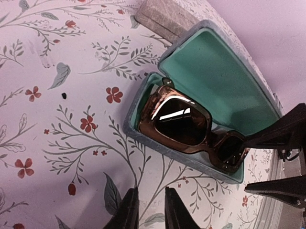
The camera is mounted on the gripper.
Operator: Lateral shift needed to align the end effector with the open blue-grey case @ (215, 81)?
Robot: right by 0.063 meters
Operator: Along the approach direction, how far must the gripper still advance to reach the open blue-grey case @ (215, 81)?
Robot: approx. 0.089 meters
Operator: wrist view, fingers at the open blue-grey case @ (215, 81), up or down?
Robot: up
